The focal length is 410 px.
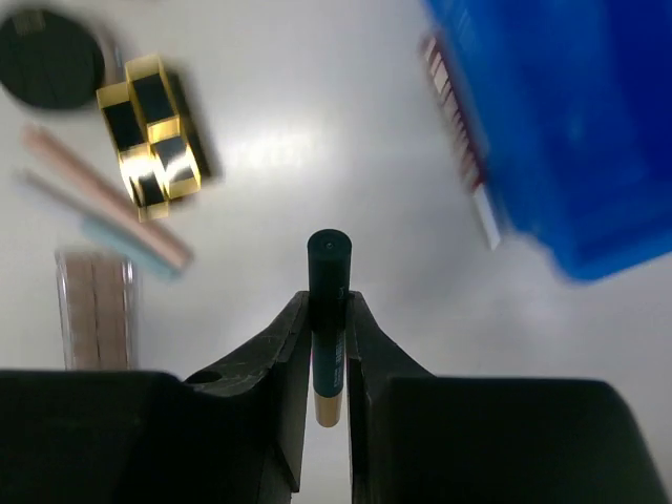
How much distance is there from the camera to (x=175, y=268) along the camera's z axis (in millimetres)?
288

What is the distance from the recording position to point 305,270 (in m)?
0.286

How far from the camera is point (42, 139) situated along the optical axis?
272 millimetres

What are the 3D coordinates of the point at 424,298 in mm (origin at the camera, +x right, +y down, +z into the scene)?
(55, 34, 286)

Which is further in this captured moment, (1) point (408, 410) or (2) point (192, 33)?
(2) point (192, 33)

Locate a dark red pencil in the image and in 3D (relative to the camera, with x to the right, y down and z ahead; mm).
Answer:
(459, 137), at (71, -70, 257)

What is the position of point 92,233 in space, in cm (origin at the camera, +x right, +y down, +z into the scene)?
(-17.7, -1.1, 28.6)

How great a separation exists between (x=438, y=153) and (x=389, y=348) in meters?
0.193

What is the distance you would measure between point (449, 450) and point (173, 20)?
290 millimetres

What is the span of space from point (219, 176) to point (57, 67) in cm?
10.8

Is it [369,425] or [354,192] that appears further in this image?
[354,192]

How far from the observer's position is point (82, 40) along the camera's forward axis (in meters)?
0.231

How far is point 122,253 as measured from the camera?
286mm

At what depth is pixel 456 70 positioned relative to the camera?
0.238 metres

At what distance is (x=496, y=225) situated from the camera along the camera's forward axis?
270mm

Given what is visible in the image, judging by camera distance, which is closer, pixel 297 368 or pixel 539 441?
pixel 539 441

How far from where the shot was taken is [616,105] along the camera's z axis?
0.800 feet

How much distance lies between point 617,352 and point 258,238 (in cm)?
26.4
